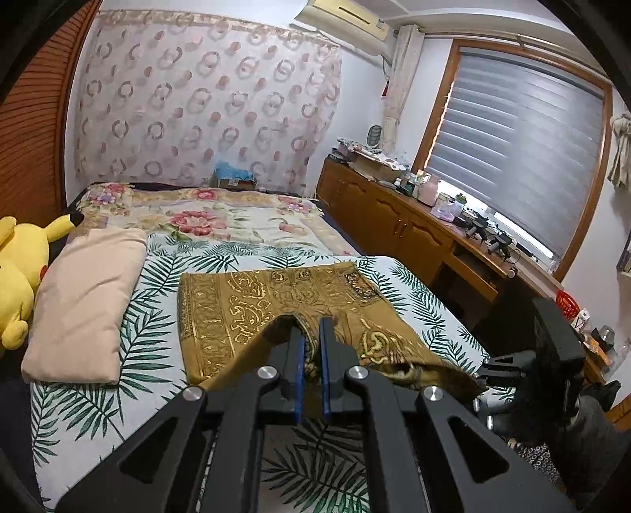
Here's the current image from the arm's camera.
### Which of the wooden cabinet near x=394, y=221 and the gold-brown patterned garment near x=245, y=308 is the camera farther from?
The wooden cabinet

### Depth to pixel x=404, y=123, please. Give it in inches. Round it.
74 in

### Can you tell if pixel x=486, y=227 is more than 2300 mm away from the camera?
No

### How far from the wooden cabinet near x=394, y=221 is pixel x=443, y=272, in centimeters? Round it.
49 cm

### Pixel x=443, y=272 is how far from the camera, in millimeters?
1350 mm

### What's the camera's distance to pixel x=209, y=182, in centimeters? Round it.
184 cm

